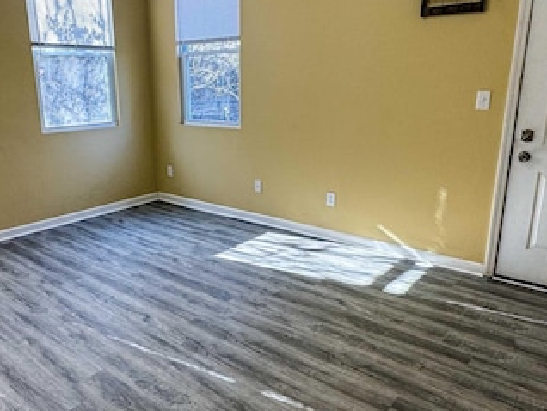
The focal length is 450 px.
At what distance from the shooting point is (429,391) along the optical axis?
2153 millimetres

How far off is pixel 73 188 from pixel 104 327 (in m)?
2.38

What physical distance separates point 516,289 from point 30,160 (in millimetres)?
4190

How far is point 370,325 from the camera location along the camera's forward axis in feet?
8.83

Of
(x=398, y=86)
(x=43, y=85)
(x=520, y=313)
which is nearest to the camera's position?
(x=520, y=313)

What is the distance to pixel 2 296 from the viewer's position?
2896 mm

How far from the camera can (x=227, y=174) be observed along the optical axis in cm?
468

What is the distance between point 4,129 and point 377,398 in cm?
373

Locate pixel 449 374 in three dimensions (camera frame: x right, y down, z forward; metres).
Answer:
(0.85, 0.82, 2.28)

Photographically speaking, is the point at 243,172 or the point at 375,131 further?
the point at 243,172

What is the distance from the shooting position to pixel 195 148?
4.87 metres

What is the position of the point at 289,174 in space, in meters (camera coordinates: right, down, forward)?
(0.13, -0.30, 4.22)

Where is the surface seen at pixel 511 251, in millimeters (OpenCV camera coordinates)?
(1635, 318, 3240)

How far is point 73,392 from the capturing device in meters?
2.04

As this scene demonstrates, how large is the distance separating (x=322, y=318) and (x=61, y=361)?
4.85 feet

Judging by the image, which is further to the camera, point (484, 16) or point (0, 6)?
point (0, 6)

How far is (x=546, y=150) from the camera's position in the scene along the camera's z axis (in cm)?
299

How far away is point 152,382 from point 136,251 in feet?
5.76

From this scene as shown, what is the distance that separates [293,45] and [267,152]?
3.30 feet

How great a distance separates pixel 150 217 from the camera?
4.69 metres

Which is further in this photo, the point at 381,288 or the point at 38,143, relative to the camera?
the point at 38,143

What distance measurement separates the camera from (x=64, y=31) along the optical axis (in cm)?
414

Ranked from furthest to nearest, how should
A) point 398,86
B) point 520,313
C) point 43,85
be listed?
1. point 43,85
2. point 398,86
3. point 520,313
